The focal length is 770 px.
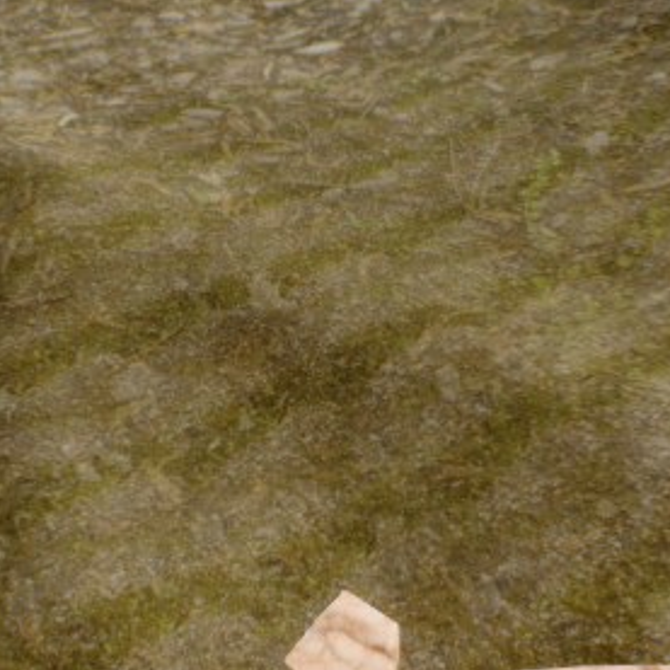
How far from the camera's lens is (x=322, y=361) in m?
14.7

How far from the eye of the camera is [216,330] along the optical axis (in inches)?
626

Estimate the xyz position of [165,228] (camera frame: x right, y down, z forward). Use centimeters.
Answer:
(-399, -242, 1825)

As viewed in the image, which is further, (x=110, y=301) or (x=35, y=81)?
(x=35, y=81)

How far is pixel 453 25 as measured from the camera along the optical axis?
2693 cm

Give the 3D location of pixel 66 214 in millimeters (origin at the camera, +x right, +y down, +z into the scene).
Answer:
(-6473, -2835, 18655)

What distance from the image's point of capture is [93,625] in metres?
10.8

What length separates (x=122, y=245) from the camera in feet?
58.7

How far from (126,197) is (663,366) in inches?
511

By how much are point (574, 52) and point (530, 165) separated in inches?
237

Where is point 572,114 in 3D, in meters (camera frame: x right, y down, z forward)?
(5.96, -5.48, 20.48)

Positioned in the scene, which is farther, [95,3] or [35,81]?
[95,3]

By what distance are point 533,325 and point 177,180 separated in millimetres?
10390

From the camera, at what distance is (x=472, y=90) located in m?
23.0

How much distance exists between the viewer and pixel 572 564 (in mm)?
10757

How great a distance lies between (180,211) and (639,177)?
10.5m

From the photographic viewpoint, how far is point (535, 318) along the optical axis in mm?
14751

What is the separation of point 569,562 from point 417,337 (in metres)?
5.32

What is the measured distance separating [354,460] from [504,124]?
462 inches

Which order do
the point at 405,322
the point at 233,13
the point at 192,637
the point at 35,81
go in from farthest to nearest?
the point at 233,13 → the point at 35,81 → the point at 405,322 → the point at 192,637

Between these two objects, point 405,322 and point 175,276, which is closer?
point 405,322

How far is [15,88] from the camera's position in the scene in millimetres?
25623

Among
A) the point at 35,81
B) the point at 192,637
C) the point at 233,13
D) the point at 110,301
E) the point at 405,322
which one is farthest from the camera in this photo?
the point at 233,13
